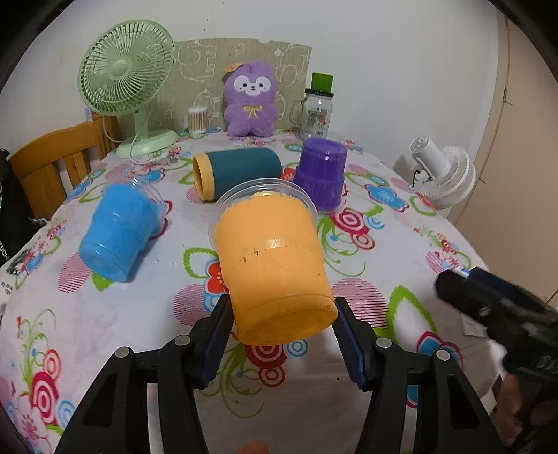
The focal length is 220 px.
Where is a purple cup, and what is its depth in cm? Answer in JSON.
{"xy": [320, 169], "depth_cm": 22.5}
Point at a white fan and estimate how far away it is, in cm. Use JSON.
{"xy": [448, 166], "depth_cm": 56.5}
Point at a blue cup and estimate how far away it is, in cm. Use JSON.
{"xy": [126, 216], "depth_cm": 14.6}
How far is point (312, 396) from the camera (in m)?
0.113
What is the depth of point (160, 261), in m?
0.180
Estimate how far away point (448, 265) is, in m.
0.217
